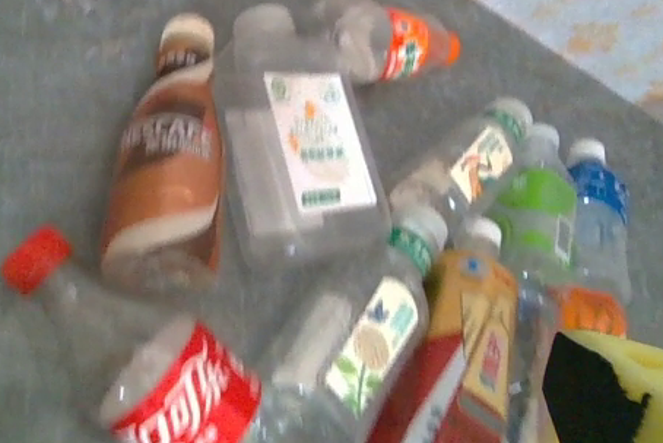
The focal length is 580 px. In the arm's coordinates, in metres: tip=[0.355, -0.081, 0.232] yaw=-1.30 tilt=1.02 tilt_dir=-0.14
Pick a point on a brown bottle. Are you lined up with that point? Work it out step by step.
Brown bottle: pixel (167, 163)
Spot straight below the gripper: (8, 402)
Error right in the image ≈ 0.045 m
Error up in the image ≈ 0.107 m
Image right, in the arm's axes = (cos(yaw), sin(yaw)) = (cos(-1.30), sin(-1.30)) = (0.267, -0.964)
Image up, in the arm's axes = (-sin(yaw), cos(yaw)) = (0.964, 0.267)
Move = error right × image right + error up × image up = 0.045 × (0.267, -0.964) + 0.107 × (0.964, 0.267) = (0.115, -0.015) m
Goal = tip + move = (0.355, -0.081) + (0.115, -0.015) = (0.470, -0.096) m
Length of the move = √(0.115² + (-0.015)²) = 0.116 m
Lined up (within 0.02 m)? 0.116 ≥ 0.02, so no
